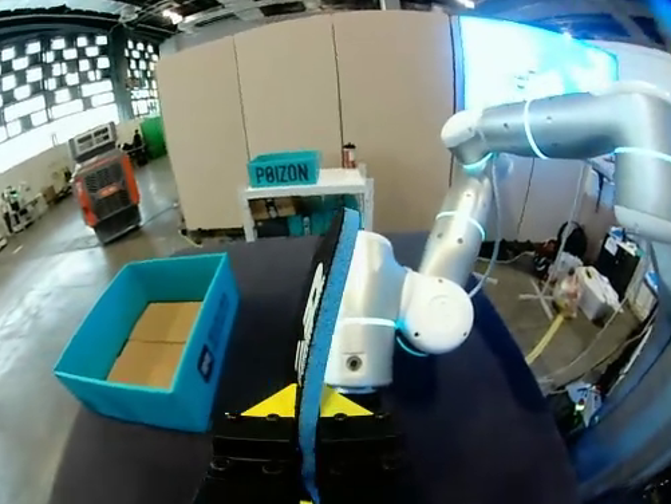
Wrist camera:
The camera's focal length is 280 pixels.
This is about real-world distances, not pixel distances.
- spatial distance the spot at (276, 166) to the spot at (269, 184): 11.6 cm.
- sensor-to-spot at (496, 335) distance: 55.1 cm.
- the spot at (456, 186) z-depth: 50.4 cm.
